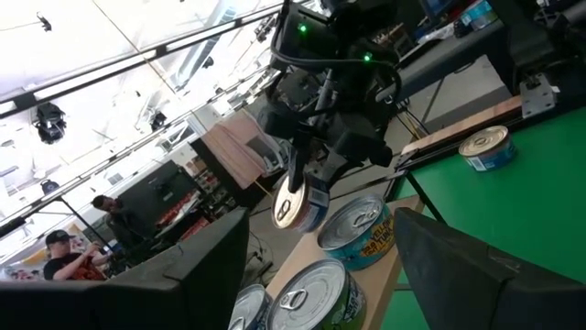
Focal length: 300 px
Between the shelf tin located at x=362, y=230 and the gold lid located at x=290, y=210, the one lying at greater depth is the gold lid.
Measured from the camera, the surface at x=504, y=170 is 19.6 inches away.
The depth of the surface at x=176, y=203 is 120.2 inches.
